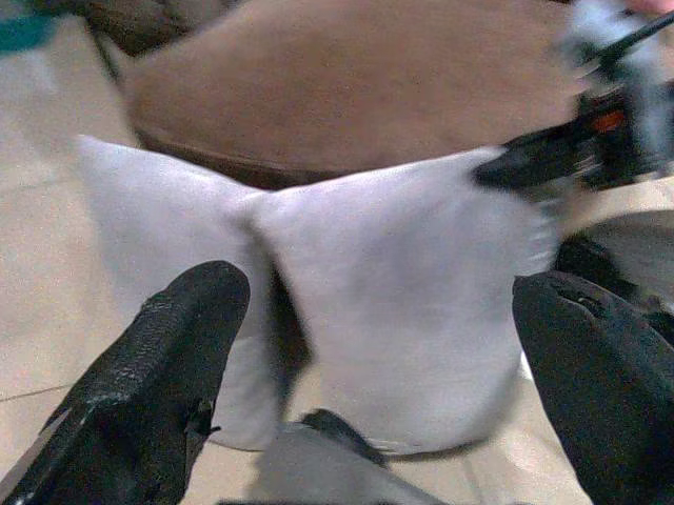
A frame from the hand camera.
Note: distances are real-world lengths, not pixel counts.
Operator: How far is the spot at (460, 360) away from the spot at (638, 429)?
Robot: Around 0.360 meters
Operator: Is the spot at (638, 429) or is the spot at (389, 299) the farther one from the camera?
Robot: The spot at (389, 299)
Operator: From where this photo was taken, how far away is the spot at (333, 315)?
Robot: Around 0.400 meters
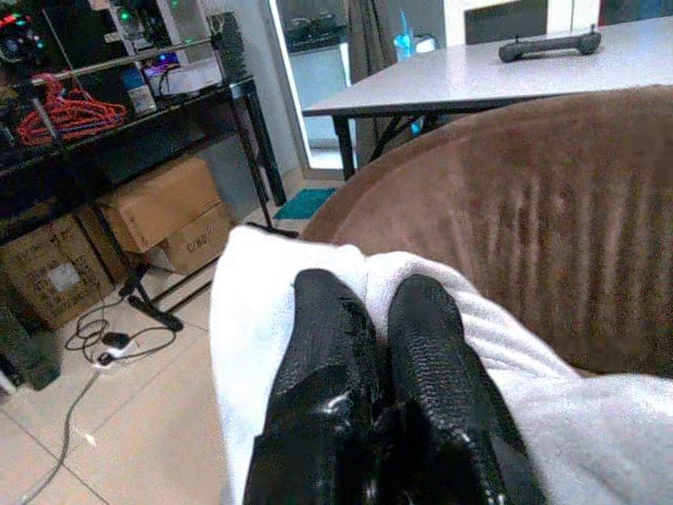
Operator: How far is the spot at (43, 129) away from the spot at (463, 179)?
Robot: Around 1.326 meters
Operator: Is the spot at (559, 413) or is the spot at (43, 129) the farther one from the camera?
Robot: The spot at (43, 129)
Operator: From where this photo was taken, how far away is the spot at (463, 179)?
Robot: Around 0.640 meters
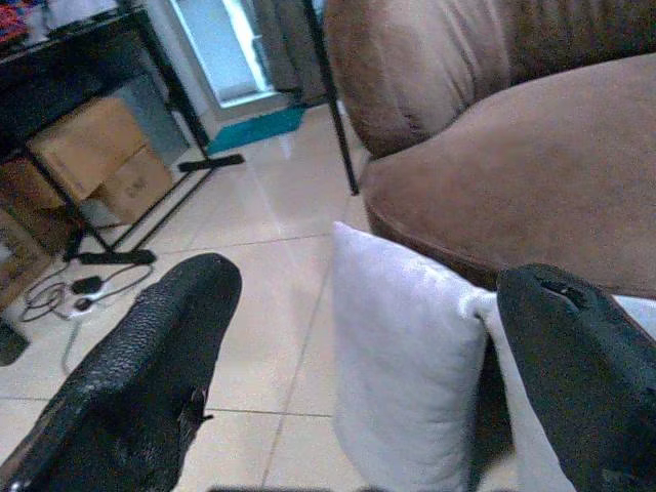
Operator: How far is the spot at (522, 87) away from the spot at (625, 256)?
Robot: Around 0.448 meters
Operator: Is the spot at (609, 415) or is the spot at (385, 94) the farther one from the camera?
Robot: The spot at (385, 94)
Operator: From where this photo was taken, how far away is the spot at (323, 370)?
Robot: Around 0.863 meters
